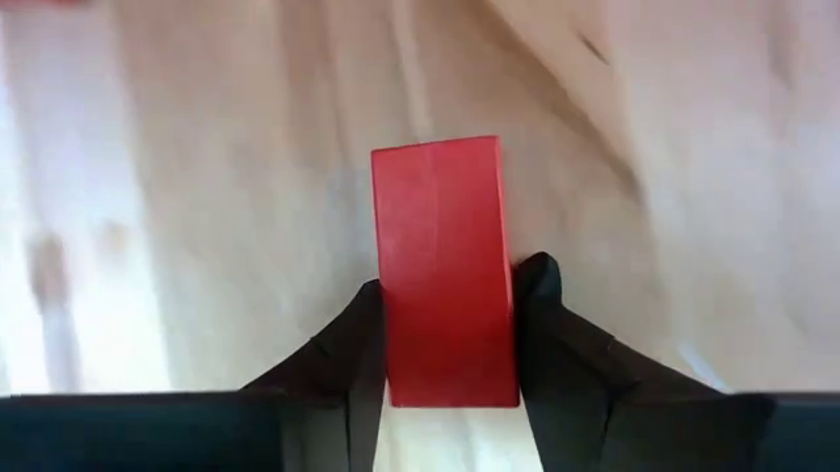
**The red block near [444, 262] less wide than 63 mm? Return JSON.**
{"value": true}

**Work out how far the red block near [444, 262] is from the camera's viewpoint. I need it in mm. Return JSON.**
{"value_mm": 90}

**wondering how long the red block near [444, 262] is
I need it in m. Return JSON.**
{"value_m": 0.057}

